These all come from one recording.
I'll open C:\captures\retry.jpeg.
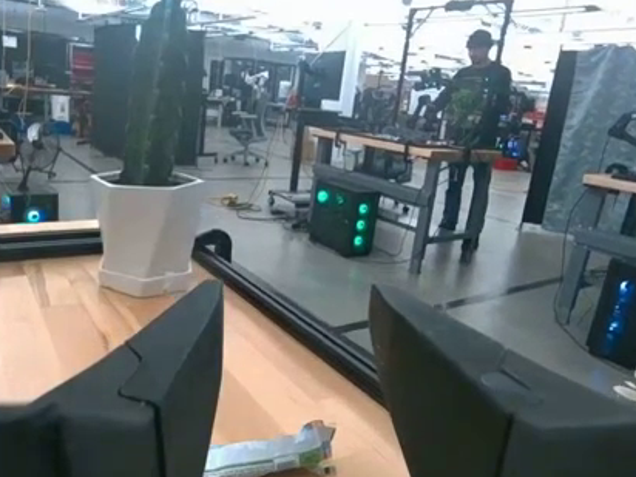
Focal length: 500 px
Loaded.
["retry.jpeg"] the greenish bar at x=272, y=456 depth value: 0.34 metres
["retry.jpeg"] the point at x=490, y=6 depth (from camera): 4.77 metres
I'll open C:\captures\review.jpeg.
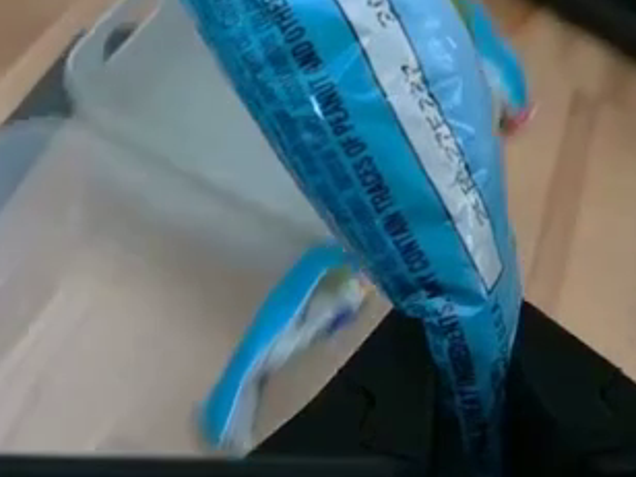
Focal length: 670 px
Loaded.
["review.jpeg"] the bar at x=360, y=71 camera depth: 0.07 metres
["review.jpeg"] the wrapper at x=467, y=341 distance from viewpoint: 0.08 metres
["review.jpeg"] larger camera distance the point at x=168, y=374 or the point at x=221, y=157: The point at x=221, y=157
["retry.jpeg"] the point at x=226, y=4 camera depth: 5.55 metres
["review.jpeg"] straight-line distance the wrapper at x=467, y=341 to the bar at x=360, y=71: 0.03 metres
